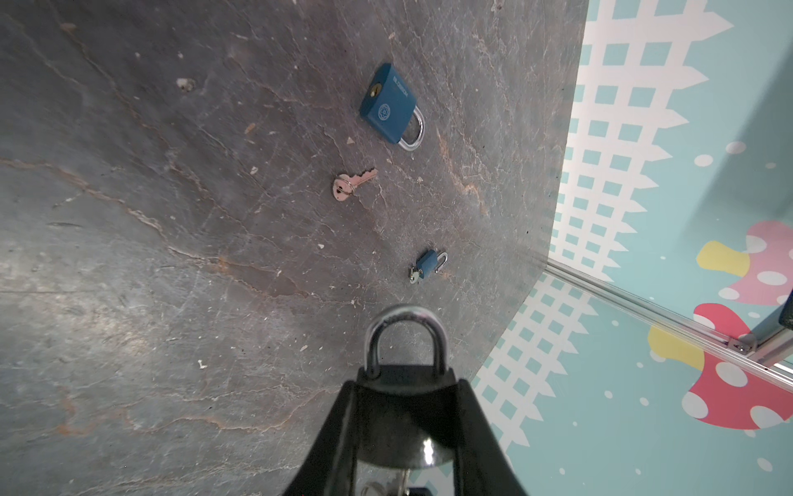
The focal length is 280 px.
(1) Looking at the picture, what's the actual width of the small blue padlock at (389, 107)?
Solution: approx. 3.7 centimetres
(2) what's the real distance the key at (345, 183) to the small blue padlock at (389, 107)
Solution: approx. 5.9 centimetres
(3) Depth of the small blue padlock at (389, 107) from the viewer?
Solution: approx. 19.4 centimetres
